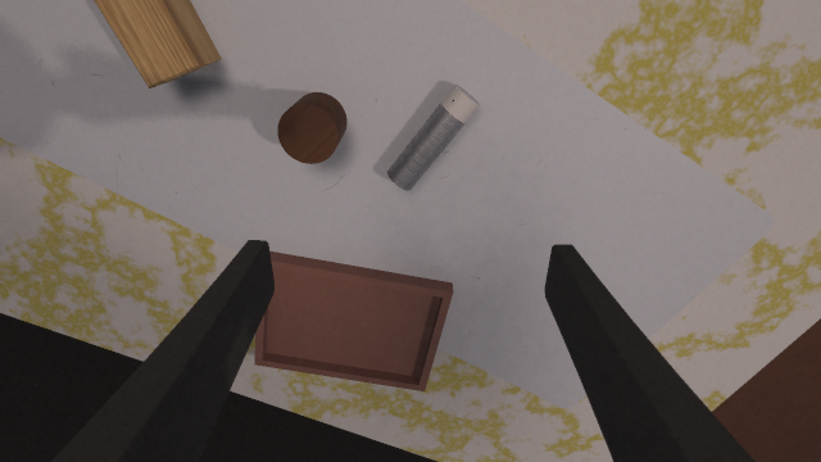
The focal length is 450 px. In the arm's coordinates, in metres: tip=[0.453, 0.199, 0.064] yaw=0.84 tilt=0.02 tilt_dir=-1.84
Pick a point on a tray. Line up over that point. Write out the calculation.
Tray: at (352, 322)
Spot straight below the gripper: (417, 117)
Offset right in the picture: about -0.046 m
Offset up in the picture: about -0.153 m
Picture right, in the arm's axes = (cos(yaw), sin(yaw)) = (cos(0.84), sin(0.84)) = (0.667, 0.745)
Picture up, in the arm's axes = (-sin(yaw), cos(yaw)) = (-0.745, 0.667)
Move = offset right * picture right + offset up * picture up = -0.046 * (0.667, 0.745) + (-0.153) * (-0.745, 0.667) = (0.083, -0.136) m
Goal = tip + move = (0.453, 0.199) + (0.083, -0.136) = (0.536, 0.063) m
Distance to move = sqrt(0.083^2 + (-0.136)^2) = 0.159 m
Already lined up (within 0.02 m)? 0.159 >= 0.02, so no
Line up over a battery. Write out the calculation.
Battery: at (432, 137)
Spot straight below the gripper: (417, 117)
Offset right in the picture: about 0.009 m
Offset up in the picture: about -0.007 m
Picture right, in the arm's axes = (cos(yaw), sin(yaw)) = (cos(0.84), sin(0.84)) = (0.667, 0.745)
Picture up, in the arm's axes = (-sin(yaw), cos(yaw)) = (-0.745, 0.667)
Move = offset right * picture right + offset up * picture up = 0.009 * (0.667, 0.745) + (-0.007) * (-0.745, 0.667) = (0.011, 0.002) m
Goal = tip + move = (0.453, 0.199) + (0.011, 0.002) = (0.464, 0.201) m
Distance to move = sqrt(0.011^2 + 0.002^2) = 0.011 m
Already lined up (within 0.02 m)? 0.011 < 0.02, so yes
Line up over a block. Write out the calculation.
Block: at (160, 37)
Spot straight below the gripper: (417, 117)
Offset right in the picture: about -0.126 m
Offset up in the picture: about 0.044 m
Picture right, in the arm's axes = (cos(yaw), sin(yaw)) = (cos(0.84), sin(0.84)) = (0.667, 0.745)
Picture up, in the arm's axes = (-sin(yaw), cos(yaw)) = (-0.745, 0.667)
Move = offset right * picture right + offset up * picture up = -0.126 * (0.667, 0.745) + 0.044 * (-0.745, 0.667) = (-0.117, -0.065) m
Goal = tip + move = (0.453, 0.199) + (-0.117, -0.065) = (0.336, 0.134) m
Distance to move = sqrt((-0.117)^2 + (-0.065)^2) = 0.134 m
Already lined up (within 0.02 m)? 0.134 >= 0.02, so no
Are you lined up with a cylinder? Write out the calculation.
Cylinder: at (312, 127)
Spot straight below the gripper: (417, 117)
Offset right in the picture: about -0.055 m
Offset up in the picture: about 0.002 m
Picture right, in the arm's axes = (cos(yaw), sin(yaw)) = (cos(0.84), sin(0.84)) = (0.667, 0.745)
Picture up, in the arm's axes = (-sin(yaw), cos(yaw)) = (-0.745, 0.667)
Move = offset right * picture right + offset up * picture up = -0.055 * (0.667, 0.745) + 0.002 * (-0.745, 0.667) = (-0.038, -0.040) m
Goal = tip + move = (0.453, 0.199) + (-0.038, -0.040) = (0.415, 0.159) m
Distance to move = sqrt((-0.038)^2 + (-0.040)^2) = 0.055 m
Lined up (within 0.02 m)? 0.055 >= 0.02, so no
